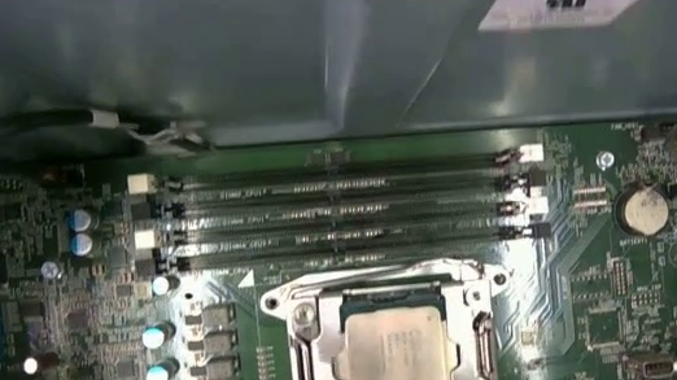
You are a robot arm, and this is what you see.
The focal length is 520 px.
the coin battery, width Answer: 2 centimetres
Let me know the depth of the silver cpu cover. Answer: 20 centimetres
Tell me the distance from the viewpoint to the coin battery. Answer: 22 centimetres
